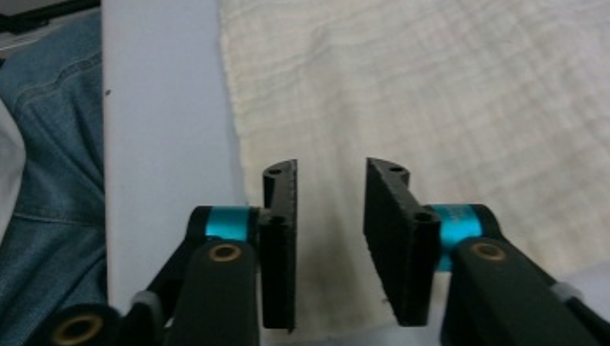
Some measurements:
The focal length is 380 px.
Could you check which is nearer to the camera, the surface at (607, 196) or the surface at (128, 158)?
the surface at (607, 196)
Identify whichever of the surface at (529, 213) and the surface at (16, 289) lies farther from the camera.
the surface at (16, 289)
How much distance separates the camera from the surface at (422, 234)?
7.1 cm
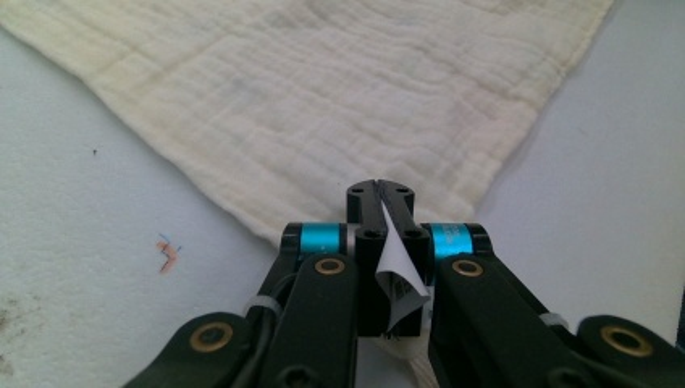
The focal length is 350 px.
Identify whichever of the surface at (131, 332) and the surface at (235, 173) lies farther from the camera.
the surface at (235, 173)
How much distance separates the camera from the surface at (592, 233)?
12.7 cm
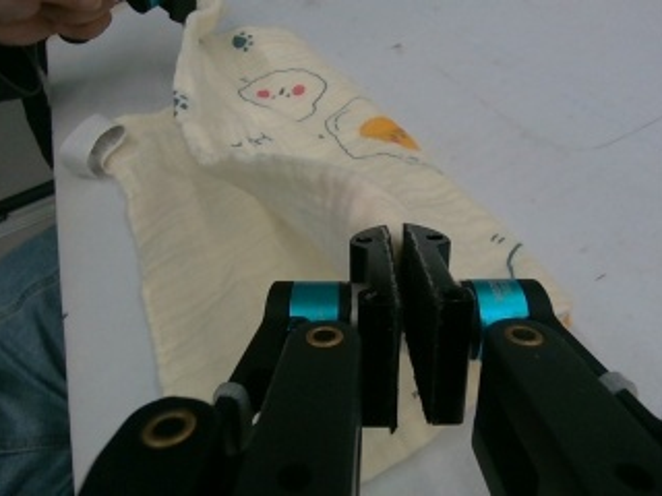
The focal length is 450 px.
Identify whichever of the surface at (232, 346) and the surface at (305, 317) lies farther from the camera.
the surface at (232, 346)
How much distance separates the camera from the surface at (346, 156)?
25.0 cm
